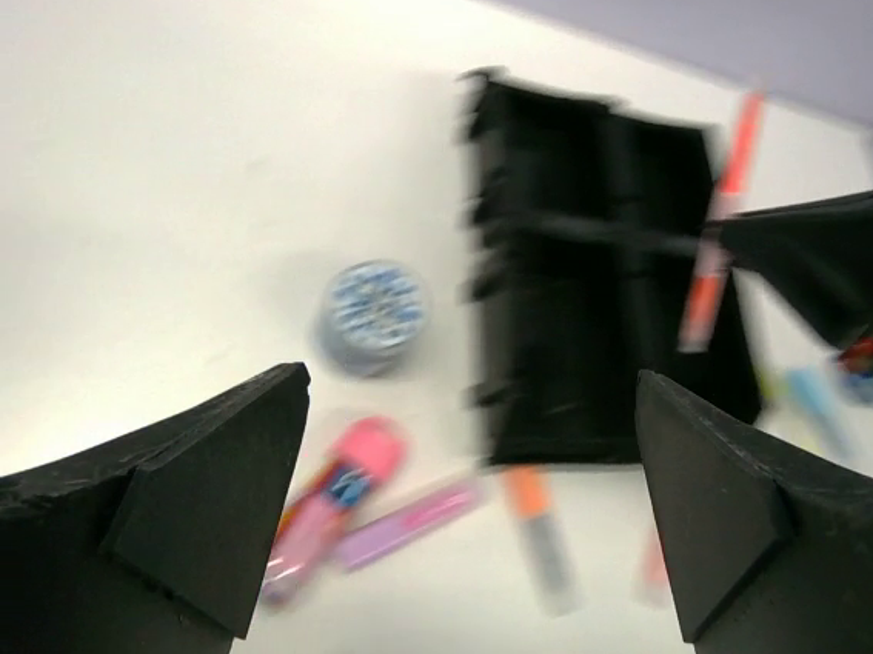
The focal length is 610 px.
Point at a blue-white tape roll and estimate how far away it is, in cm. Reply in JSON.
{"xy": [374, 317], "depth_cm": 39.6}
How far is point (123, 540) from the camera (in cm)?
7.7
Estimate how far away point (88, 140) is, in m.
0.433
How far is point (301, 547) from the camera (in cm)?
35.6
